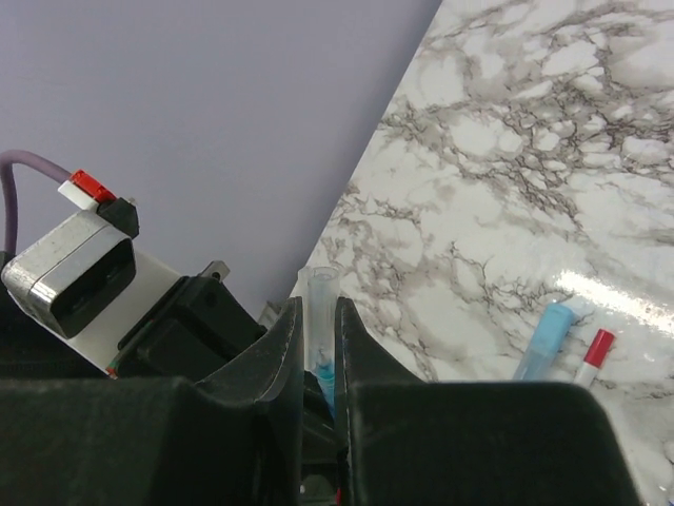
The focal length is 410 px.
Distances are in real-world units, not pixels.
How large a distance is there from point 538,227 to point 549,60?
202 millimetres

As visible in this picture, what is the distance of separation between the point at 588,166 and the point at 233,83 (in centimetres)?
44.5

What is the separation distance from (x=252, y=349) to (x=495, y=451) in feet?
0.244

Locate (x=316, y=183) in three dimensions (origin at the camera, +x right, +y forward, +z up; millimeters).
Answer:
(-39, 688, 118)

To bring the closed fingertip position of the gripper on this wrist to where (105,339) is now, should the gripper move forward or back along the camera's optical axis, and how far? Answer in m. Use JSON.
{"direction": "forward", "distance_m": 0.038}

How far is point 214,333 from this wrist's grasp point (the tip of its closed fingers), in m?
0.077

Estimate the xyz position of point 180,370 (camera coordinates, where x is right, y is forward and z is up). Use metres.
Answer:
(-0.072, 0.186, -0.052)

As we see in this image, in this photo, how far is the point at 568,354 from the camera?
0.356 m

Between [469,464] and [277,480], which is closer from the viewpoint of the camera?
[469,464]

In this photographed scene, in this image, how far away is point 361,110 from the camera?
67.7cm

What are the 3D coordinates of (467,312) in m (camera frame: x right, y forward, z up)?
(0.136, 0.442, -0.061)

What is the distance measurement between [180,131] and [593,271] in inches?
20.06

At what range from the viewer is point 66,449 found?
0.104 ft

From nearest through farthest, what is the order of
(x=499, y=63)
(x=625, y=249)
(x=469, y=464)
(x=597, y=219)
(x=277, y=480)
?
1. (x=469, y=464)
2. (x=277, y=480)
3. (x=625, y=249)
4. (x=597, y=219)
5. (x=499, y=63)

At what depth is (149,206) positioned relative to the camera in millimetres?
567

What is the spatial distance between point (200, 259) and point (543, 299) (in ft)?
1.572

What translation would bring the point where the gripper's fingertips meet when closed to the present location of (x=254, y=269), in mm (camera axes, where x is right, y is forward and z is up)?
(-137, 544, -4)

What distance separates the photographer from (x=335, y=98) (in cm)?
64.7

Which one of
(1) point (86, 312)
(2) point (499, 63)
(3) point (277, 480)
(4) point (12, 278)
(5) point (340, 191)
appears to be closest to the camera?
(3) point (277, 480)

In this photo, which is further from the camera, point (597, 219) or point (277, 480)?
point (597, 219)

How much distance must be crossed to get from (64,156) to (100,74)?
0.107 m

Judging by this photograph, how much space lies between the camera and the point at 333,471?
0.198m

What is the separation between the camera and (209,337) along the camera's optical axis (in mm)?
201

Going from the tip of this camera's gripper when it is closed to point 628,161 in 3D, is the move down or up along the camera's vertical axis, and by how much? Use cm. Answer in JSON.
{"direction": "up", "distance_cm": 10.4}

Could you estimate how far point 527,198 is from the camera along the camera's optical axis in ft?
1.413

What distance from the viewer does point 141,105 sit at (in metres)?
0.517

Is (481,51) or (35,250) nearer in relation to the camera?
(35,250)
